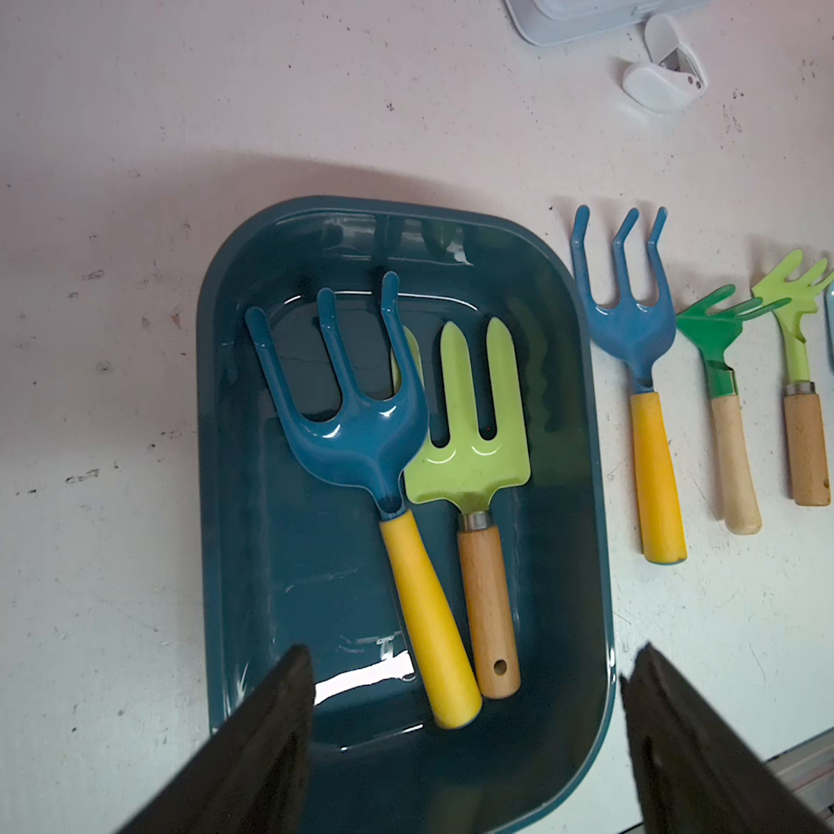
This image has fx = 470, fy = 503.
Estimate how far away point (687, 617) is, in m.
0.32
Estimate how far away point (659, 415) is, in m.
0.30
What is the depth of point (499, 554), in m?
0.24
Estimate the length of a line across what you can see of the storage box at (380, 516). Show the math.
Real span ~ 16.6 cm
Edges: (201, 523), (603, 508)
Span in the image = sqrt((603 - 201)**2 + (523 - 508)**2) = 402 px
